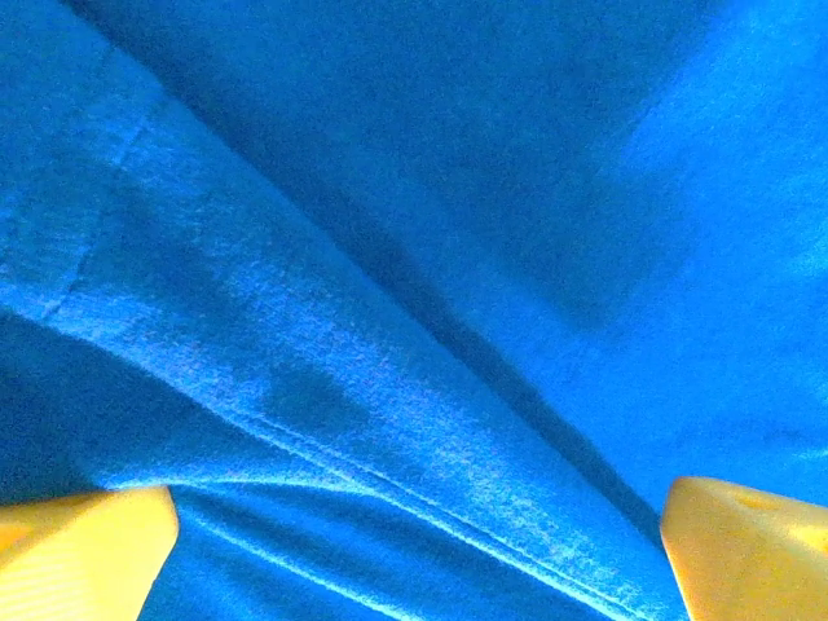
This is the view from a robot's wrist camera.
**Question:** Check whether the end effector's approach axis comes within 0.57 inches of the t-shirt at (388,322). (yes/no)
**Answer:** no

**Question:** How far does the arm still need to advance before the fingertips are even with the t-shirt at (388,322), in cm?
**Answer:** 1.2

